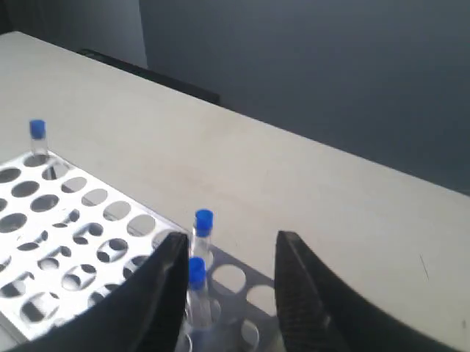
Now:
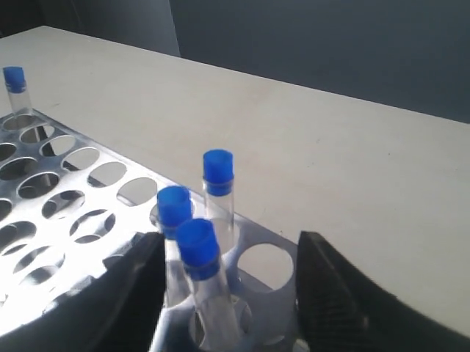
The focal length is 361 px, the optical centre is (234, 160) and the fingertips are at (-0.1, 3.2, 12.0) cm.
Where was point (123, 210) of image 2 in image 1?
[133, 239]
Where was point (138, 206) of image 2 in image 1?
[144, 236]
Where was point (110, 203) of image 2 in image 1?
[123, 234]
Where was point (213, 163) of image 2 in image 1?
[201, 218]
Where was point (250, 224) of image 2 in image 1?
[218, 251]
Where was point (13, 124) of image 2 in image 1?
[32, 162]
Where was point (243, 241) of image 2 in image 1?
[215, 262]
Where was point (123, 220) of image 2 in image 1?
[134, 246]
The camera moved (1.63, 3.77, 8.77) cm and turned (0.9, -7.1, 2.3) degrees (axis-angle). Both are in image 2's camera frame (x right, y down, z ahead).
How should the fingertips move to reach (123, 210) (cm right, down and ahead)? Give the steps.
Match in image 1: (133, 239)
Lens distortion: small
With the camera's turn undone = (133, 239) rotated by (-0.9, 7.1, -2.3) degrees = (183, 246)
Parallax in x = 183 - 123 = 60 px
Pixels from centre = 183 - 234 = -51 px
Depth = (focal length * move right - pixels from centre * move ahead) / parallax = (361 * 1.63 - (-51) * 8.77) / 60 = (588.43 - (-447.27)) / 60 = 1035.7 / 60 = 17.3 cm
Right of the camera = (x - centre x) * depth / focal length = (123 - 234) * 17.3 / 361 = -5.3 cm
Down from the camera = (y - centre y) * depth / focal length = (210 - 160) * 17.3 / 361 = 2.4 cm
Offset = (right, down, depth) - fingertips = (-5.3, 2.4, 17.3) - (-0.1, 3.2, 12.0) = (-5.2, -0.8, 5.3) cm
Would the fingertips close on that exact spot? no
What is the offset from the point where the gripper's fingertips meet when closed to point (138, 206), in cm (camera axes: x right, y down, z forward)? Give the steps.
Match in image 1: (144, 236)
Lens distortion: small
With the camera's turn undone = (144, 236) rotated by (-0.9, 7.1, -2.3) degrees = (193, 243)
Parallax in x = 193 - 138 = 55 px
Pixels from centre = 193 - 234 = -41 px
Depth = (focal length * move right - pixels from centre * move ahead) / parallax = (361 * 1.63 - (-41) * 8.77) / 55 = (588.43 - (-359.57)) / 55 = 948 / 55 = 17.2 cm
Right of the camera = (x - centre x) * depth / focal length = (138 - 234) * 17.2 / 361 = -4.6 cm
Down from the camera = (y - centre y) * depth / focal length = (206 - 160) * 17.2 / 361 = 2.2 cm
Offset = (right, down, depth) - fingertips = (-4.6, 2.2, 17.2) - (-0.1, 3.2, 12.0) = (-4.5, -1.0, 5.2) cm
Would the fingertips close on that exact spot? no
